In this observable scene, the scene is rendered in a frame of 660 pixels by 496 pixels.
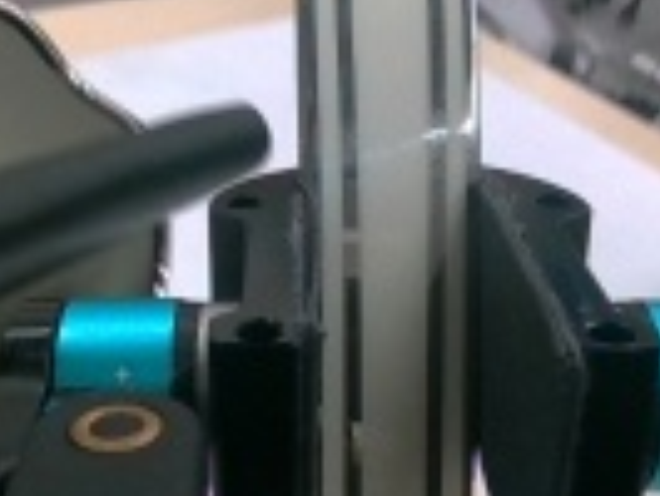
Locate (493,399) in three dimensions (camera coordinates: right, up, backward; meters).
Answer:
(0.014, -0.013, -0.095)

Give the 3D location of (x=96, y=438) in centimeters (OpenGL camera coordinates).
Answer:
(-1.6, -1.3, -7.1)

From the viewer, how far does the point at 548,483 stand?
83mm

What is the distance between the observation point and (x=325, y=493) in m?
0.09

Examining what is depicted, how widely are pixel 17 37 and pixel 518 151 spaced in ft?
1.13

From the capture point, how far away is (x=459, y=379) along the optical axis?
0.10 metres

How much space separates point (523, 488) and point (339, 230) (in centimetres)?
2.9

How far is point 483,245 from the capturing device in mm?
98

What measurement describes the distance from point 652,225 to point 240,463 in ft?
1.60

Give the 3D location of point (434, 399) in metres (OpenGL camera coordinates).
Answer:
(0.009, -0.014, -0.097)

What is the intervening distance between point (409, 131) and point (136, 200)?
108 millimetres

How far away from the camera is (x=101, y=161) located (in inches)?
7.59

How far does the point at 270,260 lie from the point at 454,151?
0.069 ft

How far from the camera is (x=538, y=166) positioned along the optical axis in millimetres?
553

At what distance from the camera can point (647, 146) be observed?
2.202 ft

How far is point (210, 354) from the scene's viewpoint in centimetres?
8.5

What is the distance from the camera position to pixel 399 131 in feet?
0.34
